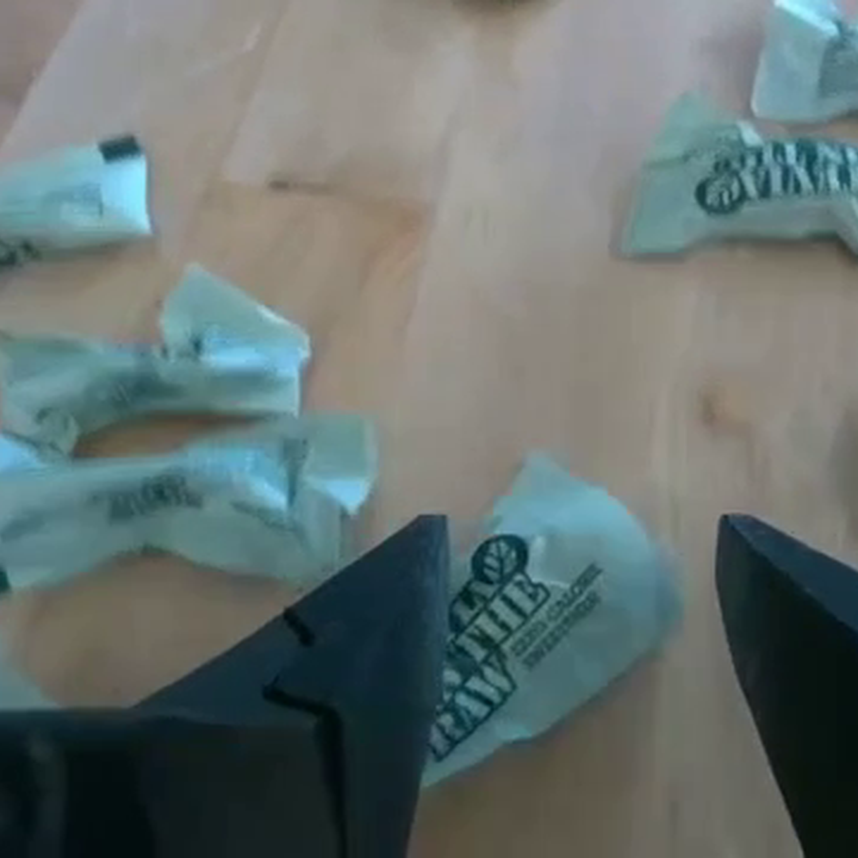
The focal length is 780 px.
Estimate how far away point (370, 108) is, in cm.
15.4
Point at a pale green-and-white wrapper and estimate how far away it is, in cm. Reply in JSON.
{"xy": [566, 594], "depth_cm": 11.0}
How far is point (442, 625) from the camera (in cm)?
10.1
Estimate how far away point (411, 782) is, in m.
0.086
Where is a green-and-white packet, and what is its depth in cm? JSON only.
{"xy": [241, 501], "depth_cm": 11.1}
